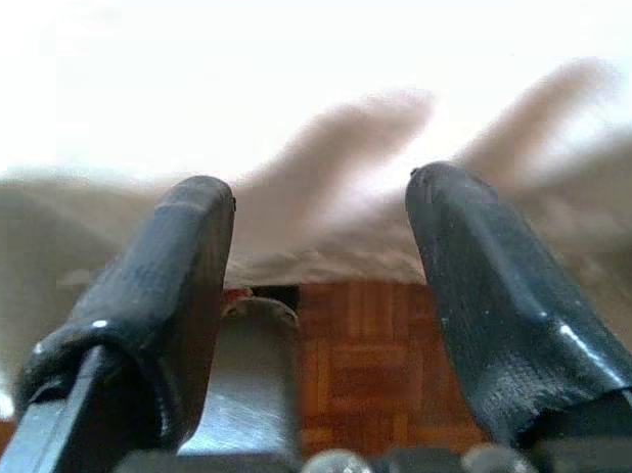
What's the range from the camera to the surface at 550,66 in centimetres? Return JSON.
Answer:
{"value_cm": 10.8}
Based on this photo, what's the distance between the surface at 121,143 and the surface at 48,177 in centimetres? Return JSON.
Answer:
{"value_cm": 2.2}
the depth at the surface at 276,117 in centimetres? Return JSON.
Answer:
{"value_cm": 11.3}
Find the distance between the surface at 164,431 and the camera. Use centimetres. Return JSON.
Answer:
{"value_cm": 6.3}
Is the surface at 48,177 less than 6 cm away from where the picture was taken? Return JSON.
Answer:
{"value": false}
